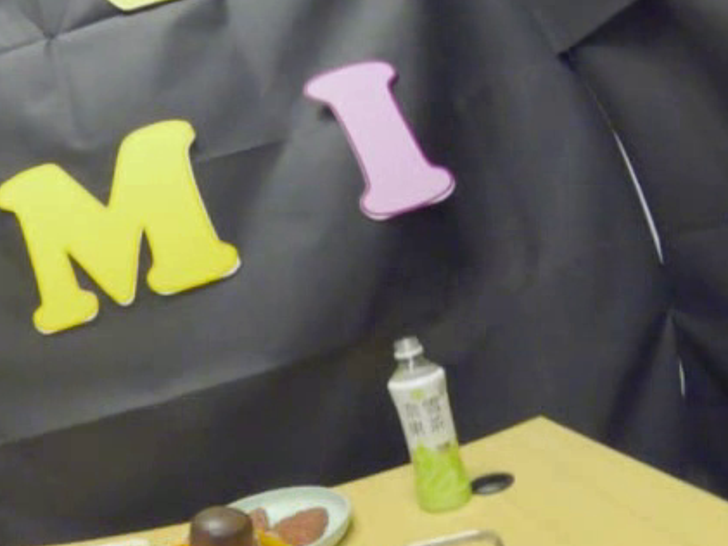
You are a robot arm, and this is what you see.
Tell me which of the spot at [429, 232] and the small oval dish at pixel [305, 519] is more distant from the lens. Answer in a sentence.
In this photo, of the spot at [429, 232] and the small oval dish at pixel [305, 519], the more distant one is the spot at [429, 232].

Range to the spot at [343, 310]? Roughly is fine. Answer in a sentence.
The spot at [343, 310] is at a depth of 34 inches.

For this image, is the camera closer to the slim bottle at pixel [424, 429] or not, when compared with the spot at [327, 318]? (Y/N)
Y.

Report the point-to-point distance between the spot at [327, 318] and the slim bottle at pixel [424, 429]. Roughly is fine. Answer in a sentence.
distance from the spot at [327, 318] to the slim bottle at pixel [424, 429] is roughly 13 inches

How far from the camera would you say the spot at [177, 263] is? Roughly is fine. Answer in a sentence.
The camera's distance to the spot at [177, 263] comes out to 33 inches.

